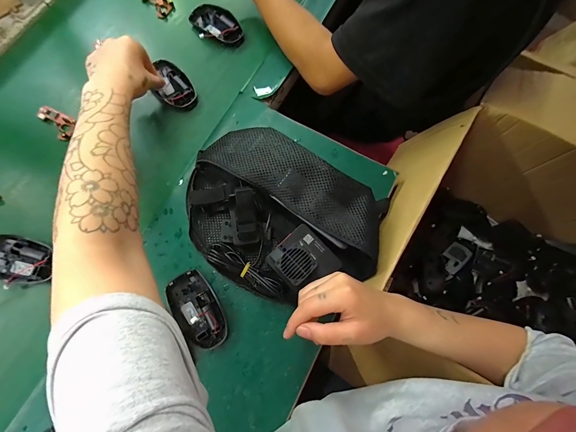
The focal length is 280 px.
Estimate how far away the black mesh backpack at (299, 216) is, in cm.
38.7
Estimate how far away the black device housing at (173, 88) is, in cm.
48.0
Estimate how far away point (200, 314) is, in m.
0.37
